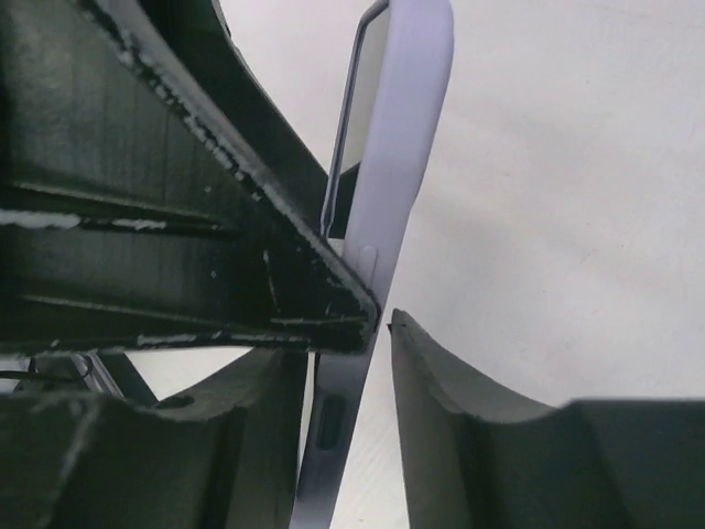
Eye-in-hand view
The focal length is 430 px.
Question: So how far away from us is the spot at pixel (281, 284) in this picture?
Answer: 8.5 centimetres

Question: Tell me the distance from the camera to the spot at pixel (57, 369).
Answer: 40.8 centimetres

Question: Tell me how far it is between the spot at pixel (191, 359) and the spot at pixel (361, 250).
Answer: 31.4 centimetres

Question: Is the spot at pixel (666, 371) at less than 50 centimetres from the camera? Write 1 for yes and 0 for no.
Answer: 1

Question: Could you figure out which of the spot at pixel (361, 250) and the spot at pixel (191, 359) is farther away?
Answer: the spot at pixel (191, 359)

Question: So how far is the spot at pixel (57, 369) from the spot at pixel (351, 385)?
Answer: 42.1 centimetres

